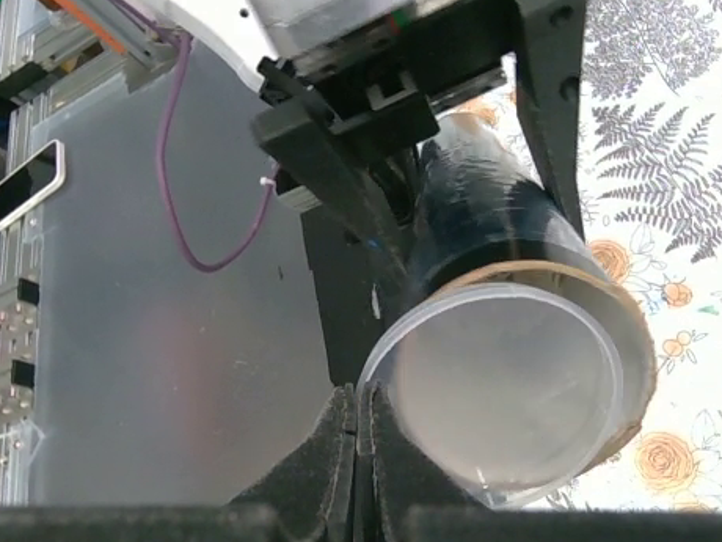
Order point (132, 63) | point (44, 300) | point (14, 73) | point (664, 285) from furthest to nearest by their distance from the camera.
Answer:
point (14, 73)
point (132, 63)
point (44, 300)
point (664, 285)

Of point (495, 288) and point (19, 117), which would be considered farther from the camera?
point (19, 117)

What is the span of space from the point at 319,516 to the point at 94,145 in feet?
2.779

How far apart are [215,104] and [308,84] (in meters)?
0.537

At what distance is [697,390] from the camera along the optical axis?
400mm

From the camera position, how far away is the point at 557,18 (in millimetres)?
204

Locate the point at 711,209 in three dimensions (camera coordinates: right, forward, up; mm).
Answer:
(250, 439, 43)

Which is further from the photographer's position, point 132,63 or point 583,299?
point 132,63

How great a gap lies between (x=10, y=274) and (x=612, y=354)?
83.7 centimetres

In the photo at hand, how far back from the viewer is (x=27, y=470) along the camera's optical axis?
0.666 m

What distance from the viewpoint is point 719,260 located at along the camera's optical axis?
0.424m

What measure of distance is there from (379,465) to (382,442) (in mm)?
10

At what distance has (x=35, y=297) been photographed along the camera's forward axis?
0.762 metres

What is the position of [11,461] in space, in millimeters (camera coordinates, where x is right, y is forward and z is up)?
(-397, 683, -215)

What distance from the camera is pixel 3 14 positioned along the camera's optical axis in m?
1.012

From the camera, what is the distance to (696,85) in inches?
18.86

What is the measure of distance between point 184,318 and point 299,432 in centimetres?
19.3

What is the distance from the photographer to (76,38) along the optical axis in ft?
2.943

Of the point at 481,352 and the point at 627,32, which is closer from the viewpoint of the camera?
the point at 481,352

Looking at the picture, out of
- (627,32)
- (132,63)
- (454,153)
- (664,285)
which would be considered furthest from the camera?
(132,63)

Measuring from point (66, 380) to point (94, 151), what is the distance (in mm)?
307

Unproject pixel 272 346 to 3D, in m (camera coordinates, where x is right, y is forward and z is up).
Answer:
(-0.082, 0.571, -0.070)

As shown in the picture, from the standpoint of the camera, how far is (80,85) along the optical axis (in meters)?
0.887
